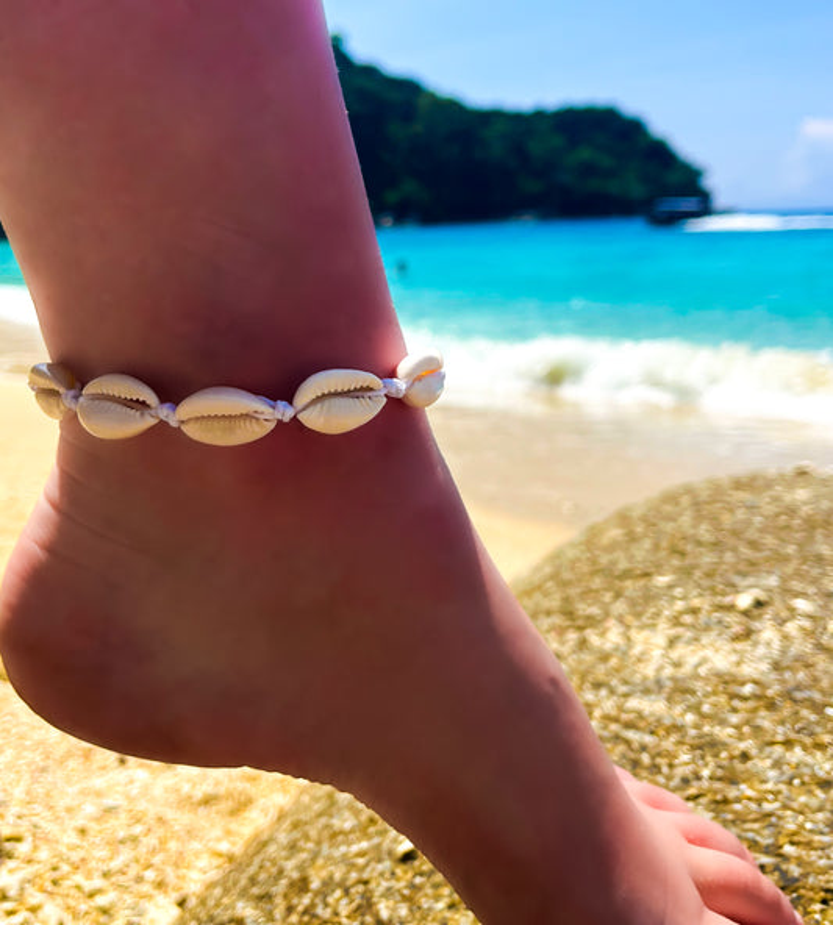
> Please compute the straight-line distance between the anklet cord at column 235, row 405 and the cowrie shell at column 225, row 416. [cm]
0.3 cm
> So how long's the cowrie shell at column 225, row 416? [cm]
2.1 cm
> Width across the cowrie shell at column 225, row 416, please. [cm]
1.2 cm
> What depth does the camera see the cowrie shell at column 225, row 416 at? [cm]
29.6 cm
